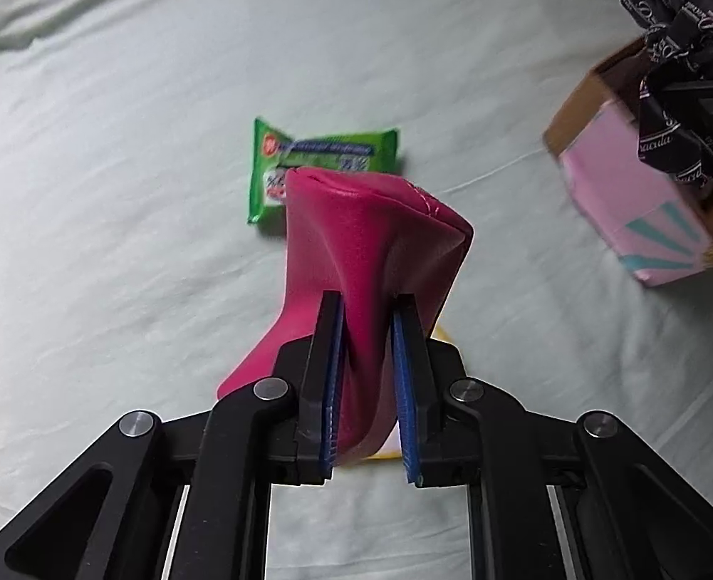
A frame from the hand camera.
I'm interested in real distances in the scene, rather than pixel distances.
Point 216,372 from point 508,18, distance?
~15.3 in.

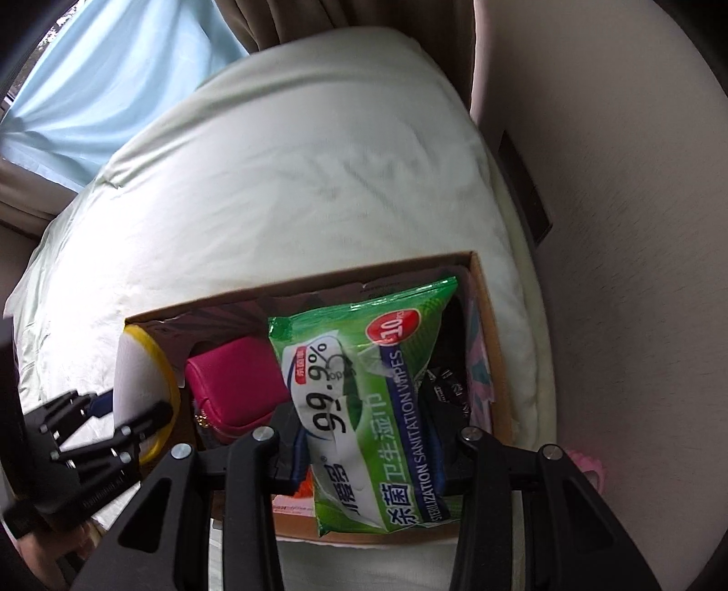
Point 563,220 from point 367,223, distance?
~12.0 in.

